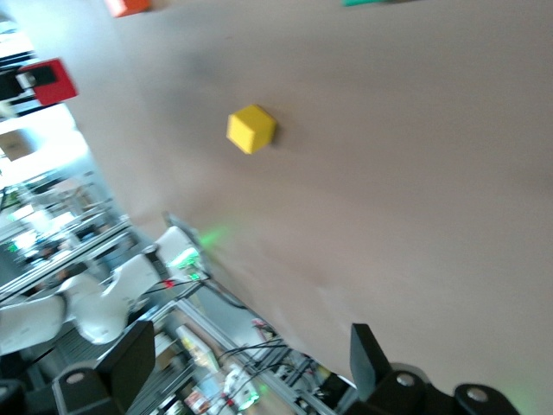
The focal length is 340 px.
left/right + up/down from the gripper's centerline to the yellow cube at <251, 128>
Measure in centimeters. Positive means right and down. (-2.6, -14.0)
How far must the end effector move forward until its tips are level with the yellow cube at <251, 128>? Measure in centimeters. 35.2
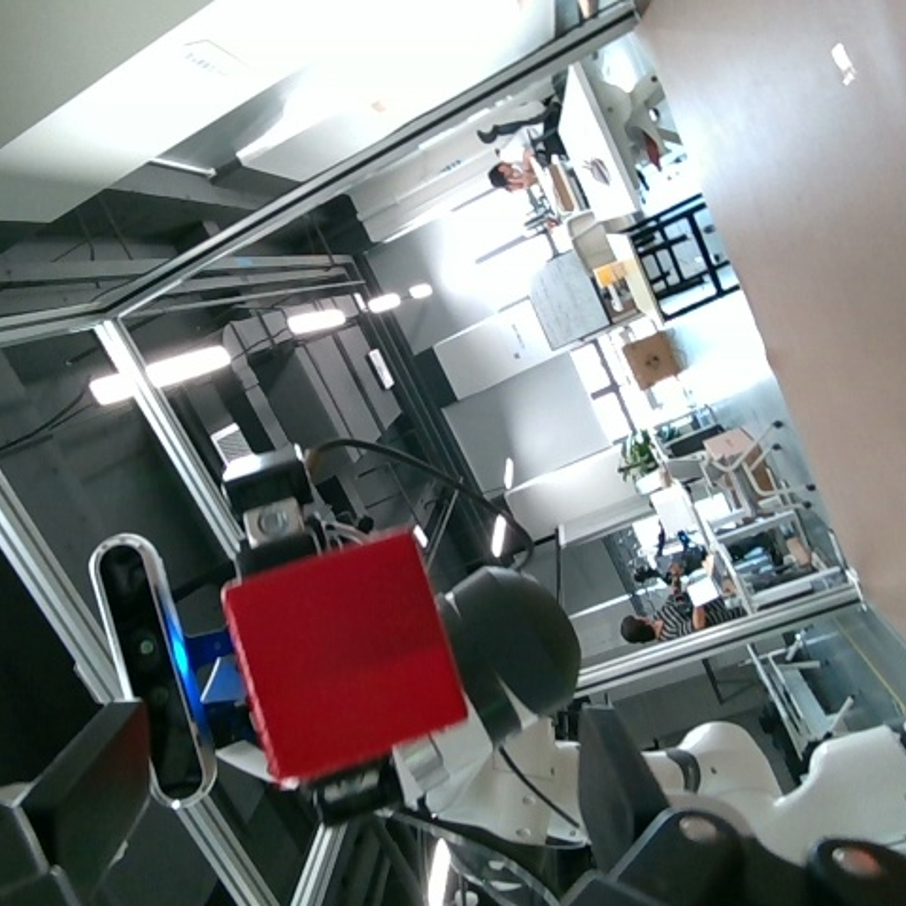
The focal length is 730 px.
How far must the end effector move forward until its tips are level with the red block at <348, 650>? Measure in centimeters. 7.4
